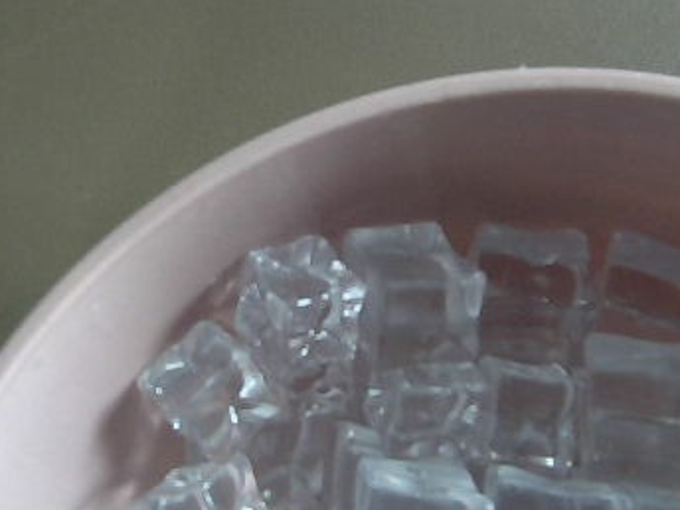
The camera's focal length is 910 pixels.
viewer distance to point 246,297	17.7 centimetres
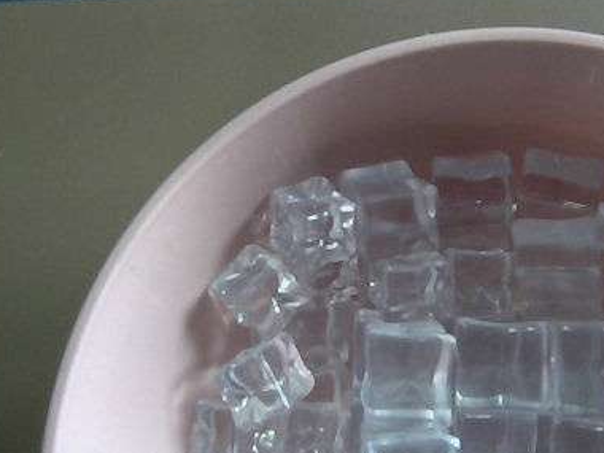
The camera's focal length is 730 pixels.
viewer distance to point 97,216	27.7 centimetres
